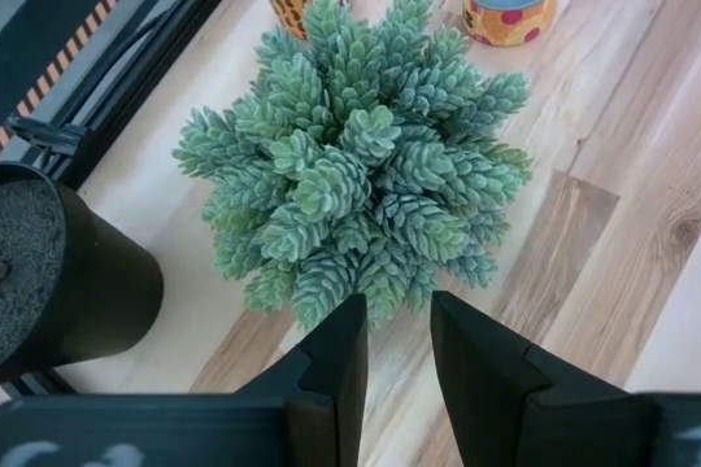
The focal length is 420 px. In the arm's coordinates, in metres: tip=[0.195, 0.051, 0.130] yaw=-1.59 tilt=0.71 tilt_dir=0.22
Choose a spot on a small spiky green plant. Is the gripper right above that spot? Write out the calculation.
Small spiky green plant: pixel (361, 169)
Where the gripper would land: (427, 353)
Error right in the image ≈ -0.014 m
Error up in the image ≈ 0.054 m
Image right, in the arm's axes = (cos(yaw), sin(yaw)) = (cos(-1.59), sin(-1.59)) = (-0.019, -1.000)
Image up, in the arm's axes = (-sin(yaw), cos(yaw)) = (1.000, -0.019)
Move = error right × image right + error up × image up = -0.014 × (-0.019, -1.000) + 0.054 × (1.000, -0.019) = (0.054, 0.013) m
New position = tip + move = (0.195, 0.051) + (0.054, 0.013) = (0.249, 0.064) m
Length of the move = √(0.054² + 0.013²) = 0.056 m
Lined up (within 0.02 m)? 0.056 ≥ 0.02, so no
